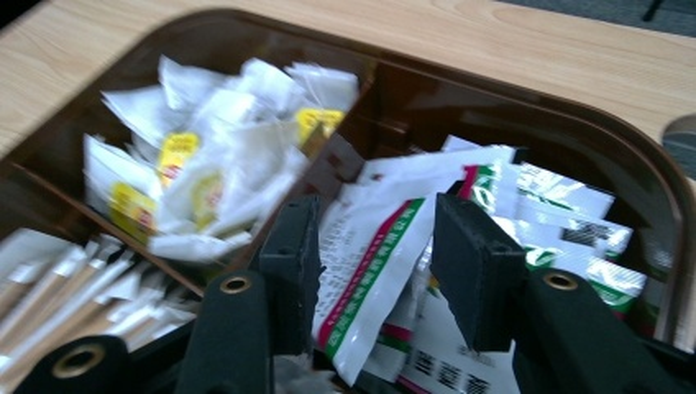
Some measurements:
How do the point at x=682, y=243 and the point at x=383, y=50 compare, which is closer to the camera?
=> the point at x=682, y=243
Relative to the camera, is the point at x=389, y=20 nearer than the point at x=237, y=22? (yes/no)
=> no
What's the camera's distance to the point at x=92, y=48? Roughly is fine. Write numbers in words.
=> twelve inches
